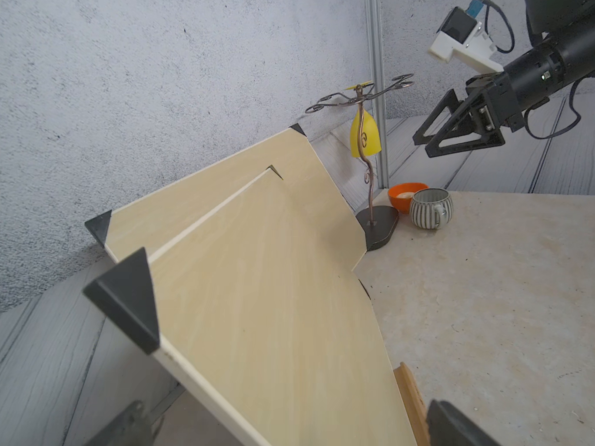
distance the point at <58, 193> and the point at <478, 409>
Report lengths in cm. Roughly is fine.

Approximately 58 centimetres.

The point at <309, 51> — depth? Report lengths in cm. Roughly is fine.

It's roughly 74 centimetres from the lens.

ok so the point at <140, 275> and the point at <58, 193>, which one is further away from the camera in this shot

My answer is the point at <58, 193>.

